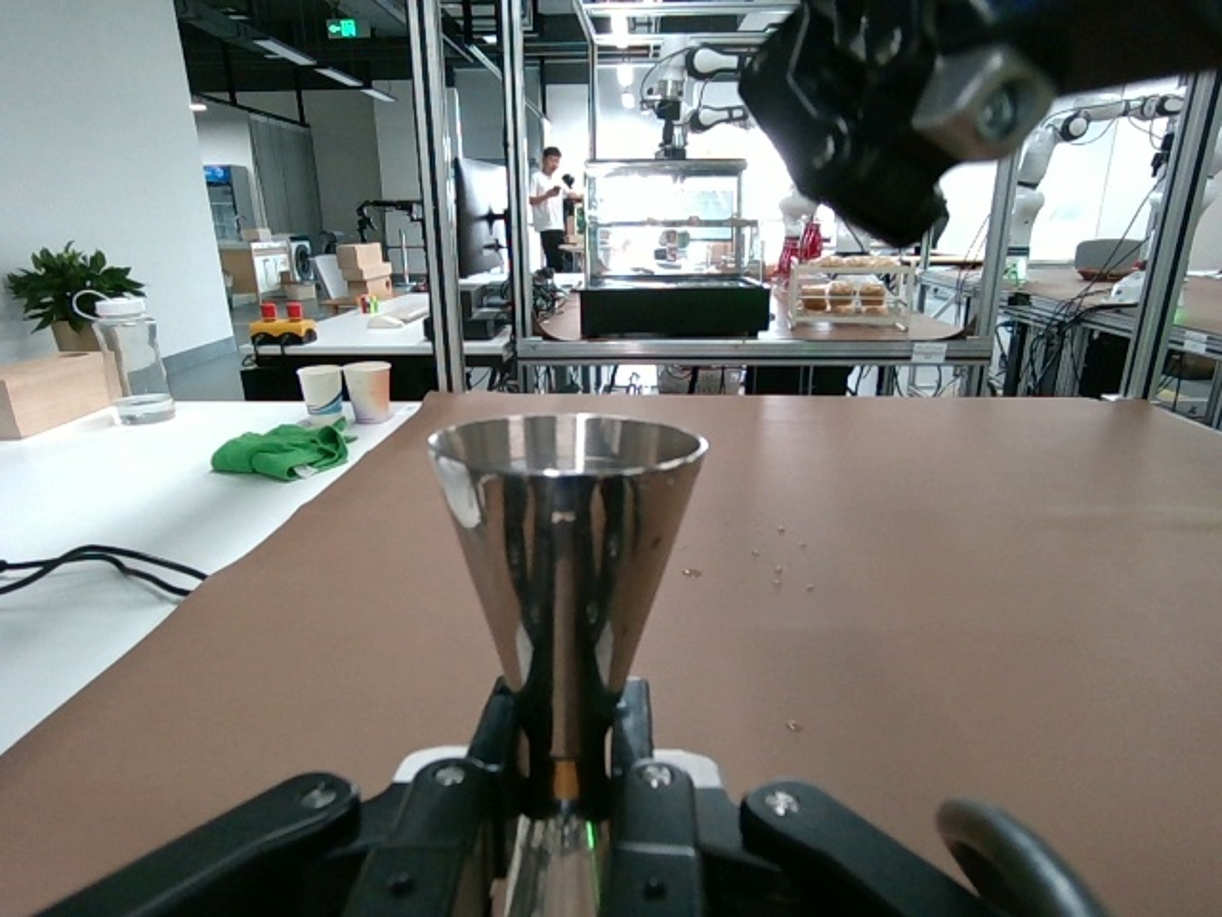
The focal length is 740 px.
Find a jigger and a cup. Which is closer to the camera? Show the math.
Jigger: pixel (566, 501), depth ≈ 10.5 cm
Cup: pixel (367, 377), depth ≈ 116.2 cm
Comparison: 10.5 < 116.2
Answer: jigger
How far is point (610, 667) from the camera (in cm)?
12.2
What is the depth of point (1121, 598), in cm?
59.8
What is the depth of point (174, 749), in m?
0.439
